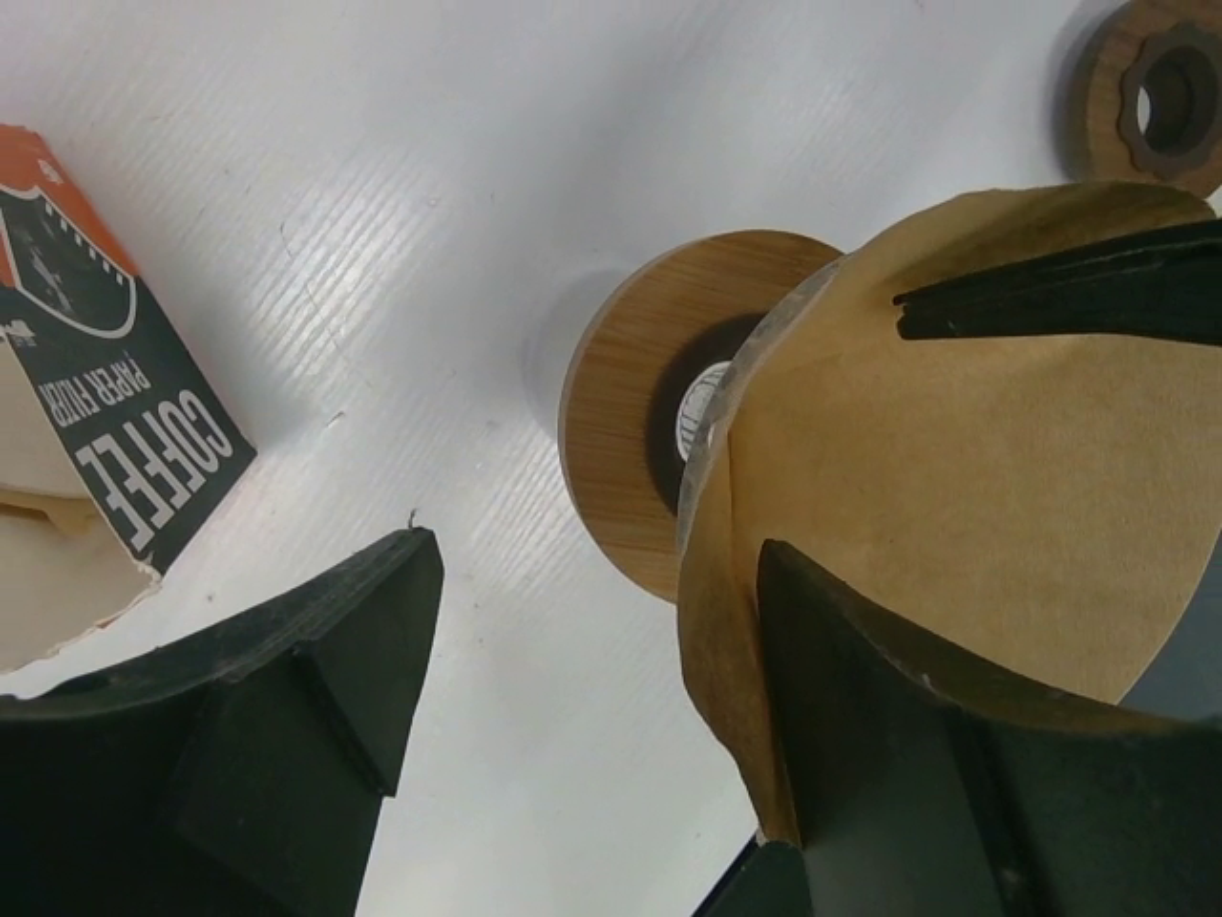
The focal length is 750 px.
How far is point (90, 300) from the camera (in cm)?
22.6
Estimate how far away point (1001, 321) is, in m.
0.112
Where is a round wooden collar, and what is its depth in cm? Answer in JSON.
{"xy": [652, 358], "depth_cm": 18.0}
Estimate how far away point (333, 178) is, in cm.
28.1
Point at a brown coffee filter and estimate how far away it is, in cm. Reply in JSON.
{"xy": [1016, 491], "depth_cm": 14.1}
